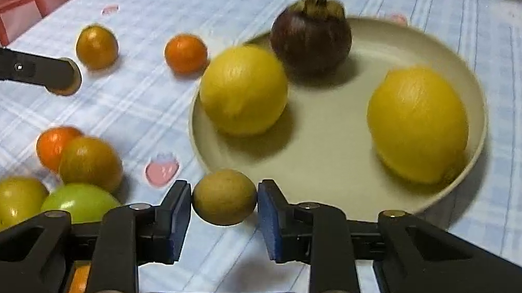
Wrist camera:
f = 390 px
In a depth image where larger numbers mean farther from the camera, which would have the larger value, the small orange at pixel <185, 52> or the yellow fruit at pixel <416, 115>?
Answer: the small orange
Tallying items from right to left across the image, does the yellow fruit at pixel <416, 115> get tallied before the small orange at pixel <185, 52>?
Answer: yes
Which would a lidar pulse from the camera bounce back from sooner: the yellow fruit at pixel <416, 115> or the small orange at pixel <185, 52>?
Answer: the yellow fruit
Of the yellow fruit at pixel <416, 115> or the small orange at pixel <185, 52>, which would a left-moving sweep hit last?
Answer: the small orange
